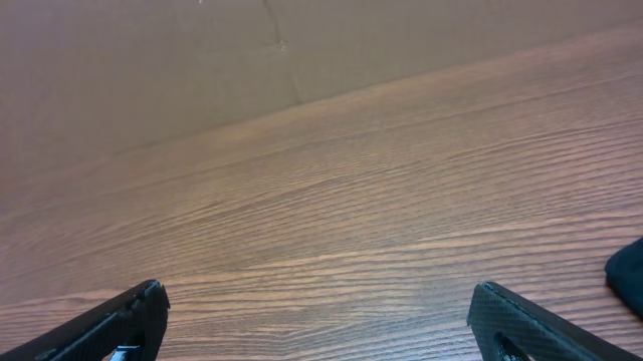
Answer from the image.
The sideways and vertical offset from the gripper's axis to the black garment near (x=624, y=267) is 20.9 cm right and 7.6 cm down.
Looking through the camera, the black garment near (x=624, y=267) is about 22.2 cm away.
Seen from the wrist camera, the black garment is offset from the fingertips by 20.9 cm right.
